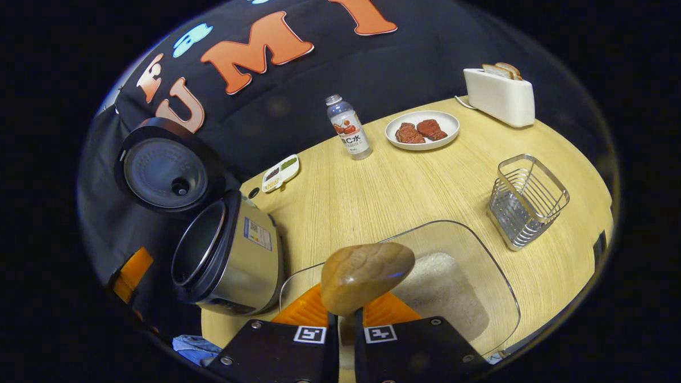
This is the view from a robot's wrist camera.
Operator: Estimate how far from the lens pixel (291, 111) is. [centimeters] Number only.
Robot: 60.6
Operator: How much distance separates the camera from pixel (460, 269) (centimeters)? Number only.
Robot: 18.2
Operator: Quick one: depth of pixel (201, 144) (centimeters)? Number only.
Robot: 65.1
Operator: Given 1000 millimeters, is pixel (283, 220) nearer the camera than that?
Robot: Yes.
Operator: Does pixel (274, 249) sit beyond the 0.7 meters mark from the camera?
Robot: No.
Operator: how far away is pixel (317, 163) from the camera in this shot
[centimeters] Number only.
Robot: 57.7
